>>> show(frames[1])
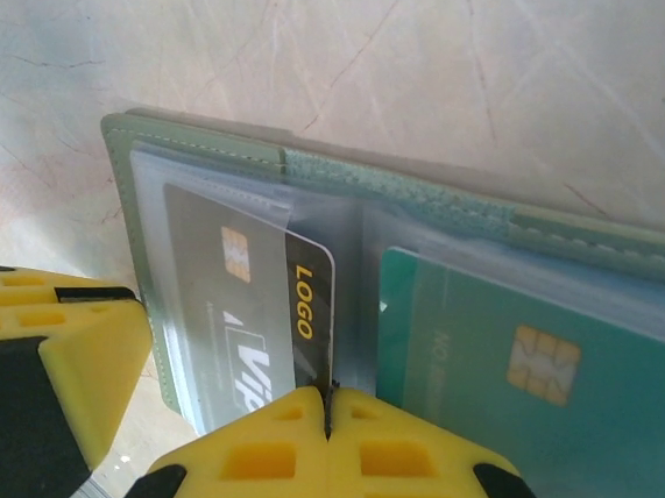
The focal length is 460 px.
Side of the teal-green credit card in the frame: right.
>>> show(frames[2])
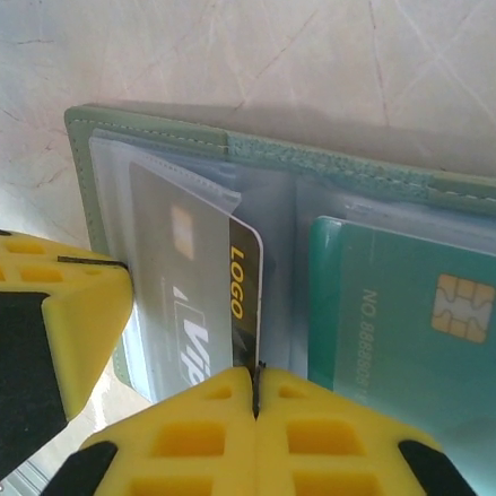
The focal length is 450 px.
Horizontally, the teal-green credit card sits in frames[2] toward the right.
